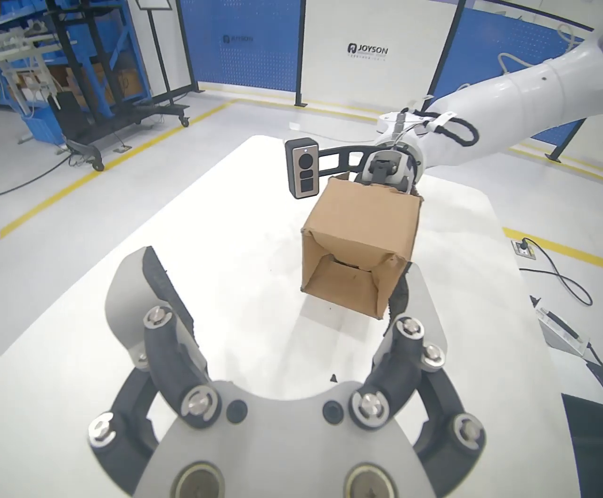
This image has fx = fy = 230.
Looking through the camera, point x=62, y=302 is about 25.3 centimeters away.
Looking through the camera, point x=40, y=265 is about 100.9 centimeters away.
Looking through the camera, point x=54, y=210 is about 128.2 centimeters away.
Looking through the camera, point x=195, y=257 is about 31.6 centimeters away.
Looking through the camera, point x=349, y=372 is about 23.0 centimeters away.
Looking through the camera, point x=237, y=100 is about 278.3 centimeters away.
